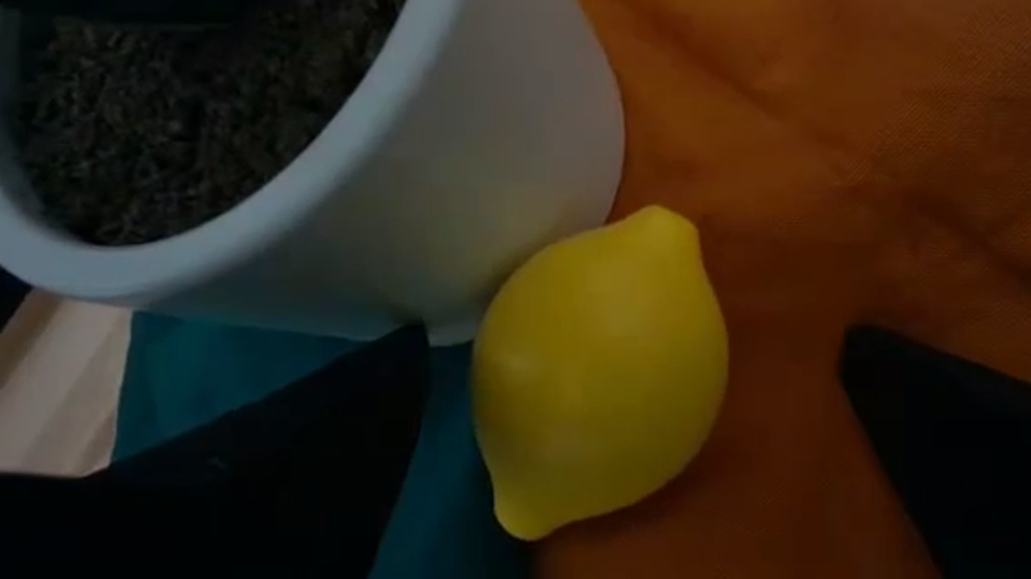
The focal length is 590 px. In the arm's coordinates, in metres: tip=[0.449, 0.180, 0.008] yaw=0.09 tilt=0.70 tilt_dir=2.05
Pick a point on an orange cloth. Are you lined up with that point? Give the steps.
Orange cloth: at (875, 106)
Going straight down, the gripper lands at: (641, 359)
Offset right in the picture ≈ 0.045 m
Offset up in the picture ≈ 0.044 m
Picture right, in the arm's axes = (cos(yaw), sin(yaw)) = (cos(0.09), sin(0.09)) = (0.996, 0.090)
Picture up, in the arm's axes = (-sin(yaw), cos(yaw)) = (-0.090, 0.996)
Move = offset right × picture right + offset up × picture up = 0.045 × (0.996, 0.090) + 0.044 × (-0.090, 0.996) = (0.041, 0.048) m
Target = tip + move = (0.449, 0.180) + (0.041, 0.048) = (0.490, 0.228) m
Distance to move = √(0.041² + 0.048²) = 0.063 m
Lined up (within 0.02 m)? 0.063 ≥ 0.02, so no
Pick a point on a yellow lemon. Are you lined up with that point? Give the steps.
Yellow lemon: at (602, 370)
Going straight down, the gripper lands at: (641, 359)
Offset right in the picture ≈ -0.001 m
Offset up in the picture ≈ -0.004 m
Picture right, in the arm's axes = (cos(yaw), sin(yaw)) = (cos(0.09), sin(0.09)) = (0.996, 0.090)
Picture up, in the arm's axes = (-sin(yaw), cos(yaw)) = (-0.090, 0.996)
Move = offset right × picture right + offset up × picture up = -0.001 × (0.996, 0.090) + (-0.004) × (-0.090, 0.996) = (-0.001, -0.004) m
Target = tip + move = (0.449, 0.180) + (-0.001, -0.004) = (0.448, 0.176) m
Distance to move = √((-0.001)² + (-0.004)²) = 0.004 m
Lined up (within 0.02 m)? 0.004 < 0.02, so yes
